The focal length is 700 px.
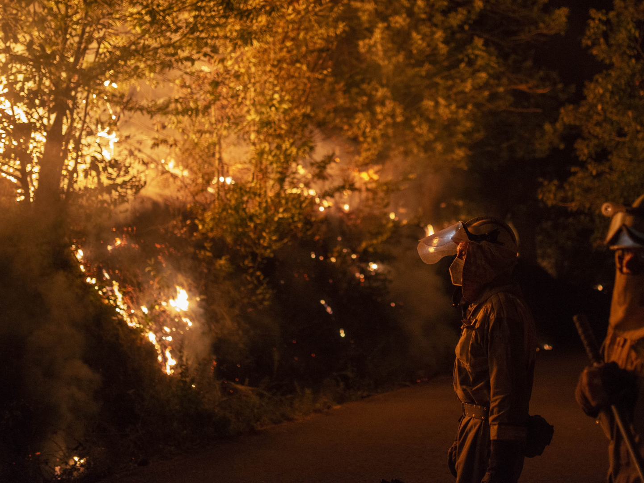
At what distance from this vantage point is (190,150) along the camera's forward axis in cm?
1041

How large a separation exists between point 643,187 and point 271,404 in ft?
24.3

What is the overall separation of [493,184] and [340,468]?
66.3ft

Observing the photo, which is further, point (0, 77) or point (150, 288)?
point (150, 288)

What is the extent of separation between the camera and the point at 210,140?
32.5ft

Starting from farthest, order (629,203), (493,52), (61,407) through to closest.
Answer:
(493,52) → (629,203) → (61,407)

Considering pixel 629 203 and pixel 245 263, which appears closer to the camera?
pixel 245 263

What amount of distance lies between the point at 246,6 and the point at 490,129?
1332 cm

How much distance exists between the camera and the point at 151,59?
27.2 feet

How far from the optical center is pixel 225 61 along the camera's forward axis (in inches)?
373

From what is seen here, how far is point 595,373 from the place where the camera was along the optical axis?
2376mm

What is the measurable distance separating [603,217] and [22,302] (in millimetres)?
11119

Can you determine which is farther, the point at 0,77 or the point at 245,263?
the point at 245,263

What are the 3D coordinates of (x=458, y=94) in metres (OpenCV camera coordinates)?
(3.26, -3.52, 16.46)

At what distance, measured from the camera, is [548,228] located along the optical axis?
37498mm

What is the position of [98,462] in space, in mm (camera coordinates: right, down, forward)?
(-2039, 2017, 6504)

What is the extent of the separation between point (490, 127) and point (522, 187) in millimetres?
5604

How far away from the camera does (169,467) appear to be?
662 centimetres

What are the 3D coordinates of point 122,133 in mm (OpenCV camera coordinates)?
(-3060, -1657, 10942)

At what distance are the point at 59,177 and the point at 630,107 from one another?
966 centimetres

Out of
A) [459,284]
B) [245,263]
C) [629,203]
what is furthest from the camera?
[629,203]

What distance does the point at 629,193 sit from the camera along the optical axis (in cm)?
1213

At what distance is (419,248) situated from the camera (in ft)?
15.1
